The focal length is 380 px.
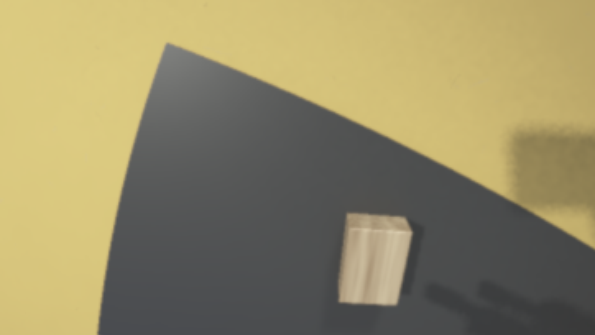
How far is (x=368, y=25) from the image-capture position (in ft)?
0.590

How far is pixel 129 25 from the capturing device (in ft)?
0.614

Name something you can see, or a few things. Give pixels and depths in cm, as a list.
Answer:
- block (373, 258): 18.8 cm

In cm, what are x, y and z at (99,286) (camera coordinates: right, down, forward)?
(-14.1, 8.2, 23.5)

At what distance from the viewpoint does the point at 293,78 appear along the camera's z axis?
19.0 centimetres

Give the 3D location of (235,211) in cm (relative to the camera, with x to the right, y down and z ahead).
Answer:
(-3.4, 2.4, 20.9)

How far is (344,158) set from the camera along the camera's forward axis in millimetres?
196

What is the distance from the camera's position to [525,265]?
20.5 centimetres

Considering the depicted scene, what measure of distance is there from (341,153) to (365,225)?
0.129 feet

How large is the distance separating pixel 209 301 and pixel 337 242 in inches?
3.60

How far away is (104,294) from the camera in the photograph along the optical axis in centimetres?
23.3

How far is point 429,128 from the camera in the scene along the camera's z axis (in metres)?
0.191

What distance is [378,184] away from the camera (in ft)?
0.652

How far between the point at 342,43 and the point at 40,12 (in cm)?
18.6
